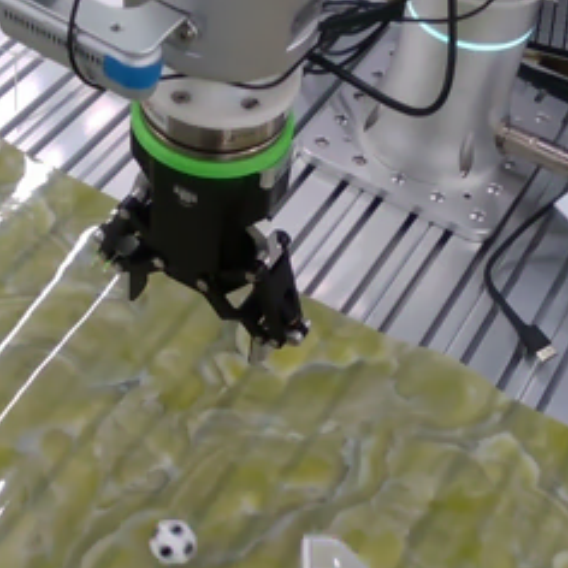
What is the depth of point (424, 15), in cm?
102.8
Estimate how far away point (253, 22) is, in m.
0.495
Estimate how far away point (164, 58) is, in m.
0.520
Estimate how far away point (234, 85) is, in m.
0.523
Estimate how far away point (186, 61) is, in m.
0.515
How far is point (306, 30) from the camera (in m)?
0.522
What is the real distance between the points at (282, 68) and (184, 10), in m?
0.059
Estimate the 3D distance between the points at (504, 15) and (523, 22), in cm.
3.0
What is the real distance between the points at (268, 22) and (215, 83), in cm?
4.1
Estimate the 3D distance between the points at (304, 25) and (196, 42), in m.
0.053
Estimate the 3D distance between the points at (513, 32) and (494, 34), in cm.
2.1
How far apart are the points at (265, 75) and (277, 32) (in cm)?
2.4
